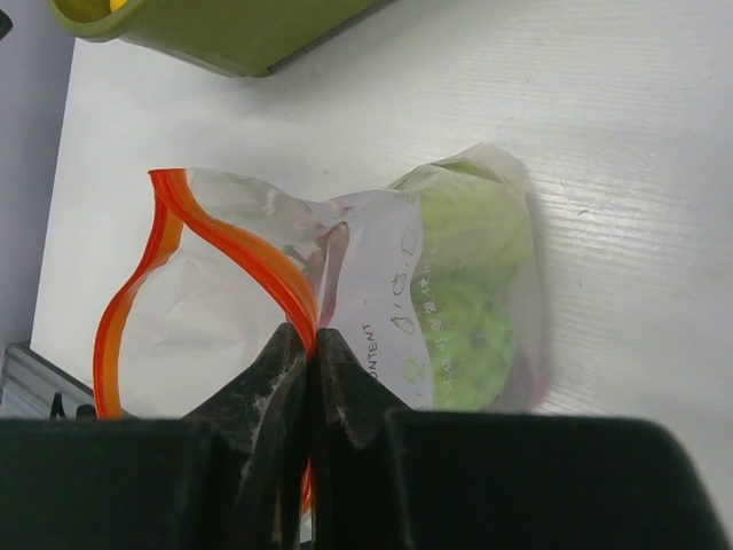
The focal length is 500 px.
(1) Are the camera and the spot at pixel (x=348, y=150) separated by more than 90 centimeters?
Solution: no
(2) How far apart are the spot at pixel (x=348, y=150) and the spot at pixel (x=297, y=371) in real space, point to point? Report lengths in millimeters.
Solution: Straight line: 327 millimeters.
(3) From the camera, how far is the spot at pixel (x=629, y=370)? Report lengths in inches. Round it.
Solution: It's roughly 13 inches from the lens.
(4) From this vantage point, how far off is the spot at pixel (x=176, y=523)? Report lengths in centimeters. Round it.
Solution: Looks like 3 centimeters.
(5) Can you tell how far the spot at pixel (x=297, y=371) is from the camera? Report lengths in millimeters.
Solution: Close to 105 millimeters.
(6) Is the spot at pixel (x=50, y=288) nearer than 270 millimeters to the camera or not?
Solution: no
